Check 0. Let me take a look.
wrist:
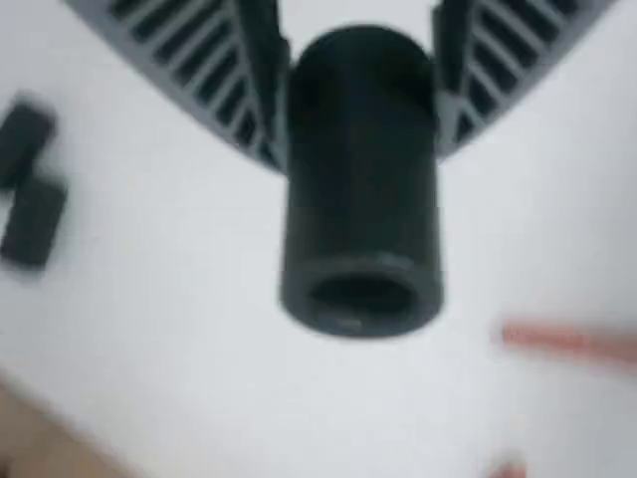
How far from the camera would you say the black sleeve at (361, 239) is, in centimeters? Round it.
approx. 10 cm
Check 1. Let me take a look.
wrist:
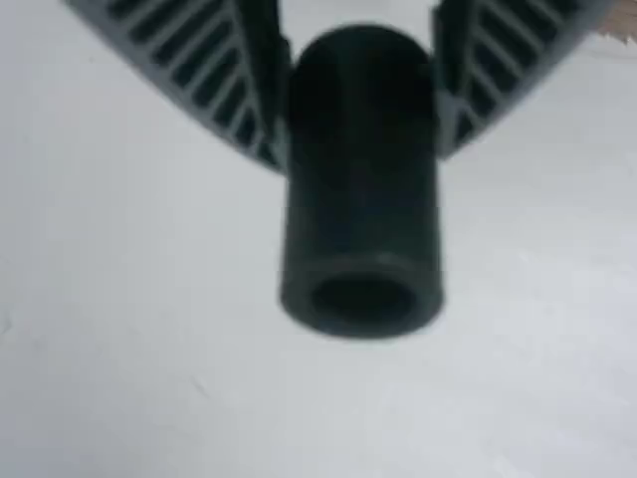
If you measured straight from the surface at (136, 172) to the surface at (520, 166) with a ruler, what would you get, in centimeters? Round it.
approx. 21 cm
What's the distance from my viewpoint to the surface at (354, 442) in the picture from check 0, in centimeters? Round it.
approx. 31 cm
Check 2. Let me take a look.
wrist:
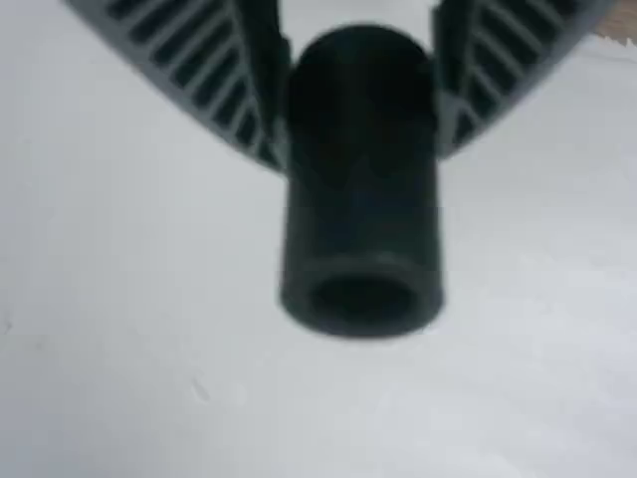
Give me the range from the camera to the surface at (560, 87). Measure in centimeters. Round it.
approx. 24 cm
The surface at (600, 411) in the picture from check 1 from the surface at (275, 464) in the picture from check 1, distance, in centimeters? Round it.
approx. 19 cm
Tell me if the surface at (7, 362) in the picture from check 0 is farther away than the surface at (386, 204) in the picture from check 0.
yes
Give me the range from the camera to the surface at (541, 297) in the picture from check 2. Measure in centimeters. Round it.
approx. 25 cm
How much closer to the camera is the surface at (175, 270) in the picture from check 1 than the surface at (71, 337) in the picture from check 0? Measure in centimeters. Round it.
7 cm
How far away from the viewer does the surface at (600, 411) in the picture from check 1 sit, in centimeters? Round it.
approx. 25 cm
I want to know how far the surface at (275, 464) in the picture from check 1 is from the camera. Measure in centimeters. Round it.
approx. 26 cm
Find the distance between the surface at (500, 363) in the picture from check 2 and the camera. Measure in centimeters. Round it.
approx. 25 cm
